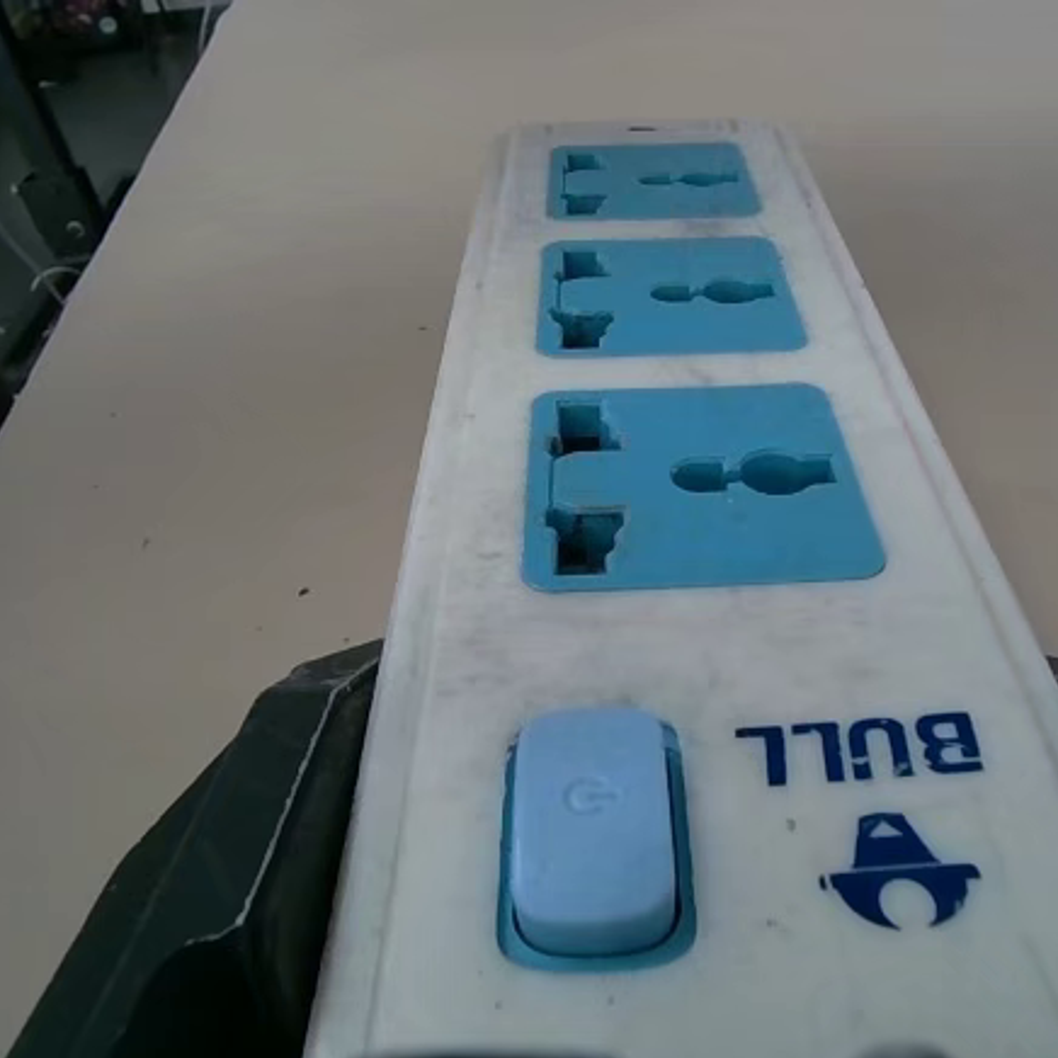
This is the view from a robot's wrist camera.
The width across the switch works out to 1.1 cm.
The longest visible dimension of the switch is 1.7 cm.
